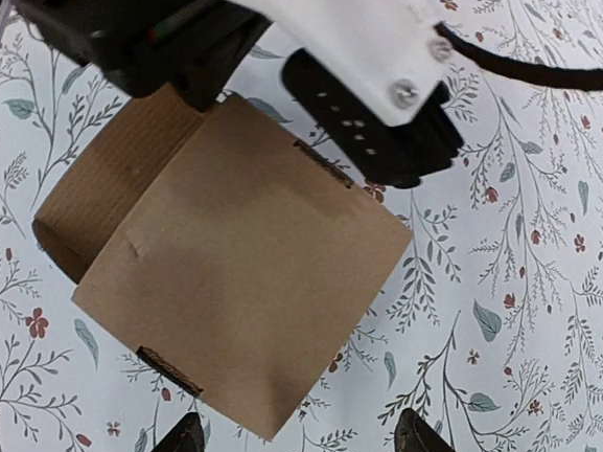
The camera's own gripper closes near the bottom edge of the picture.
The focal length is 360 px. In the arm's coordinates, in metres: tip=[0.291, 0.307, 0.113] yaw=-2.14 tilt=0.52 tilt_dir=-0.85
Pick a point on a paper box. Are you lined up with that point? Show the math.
Paper box: at (232, 257)
Where the gripper would land: (282, 385)
Offset right in the picture ≈ -0.018 m
Offset up in the picture ≈ 0.052 m
Picture right, in the arm's axes = (cos(yaw), sin(yaw)) = (cos(-2.14), sin(-2.14)) = (-0.539, -0.842)
Picture up, in the arm's axes = (-sin(yaw), cos(yaw)) = (0.842, -0.539)
Move = offset right × picture right + offset up × picture up = -0.018 × (-0.539, -0.842) + 0.052 × (0.842, -0.539) = (0.053, -0.013) m
New position = tip + move = (0.291, 0.307) + (0.053, -0.013) = (0.344, 0.294) m
Distance to move = √(0.053² + (-0.013)²) = 0.055 m
Lined up (within 0.02 m)? 0.055 ≥ 0.02, so no
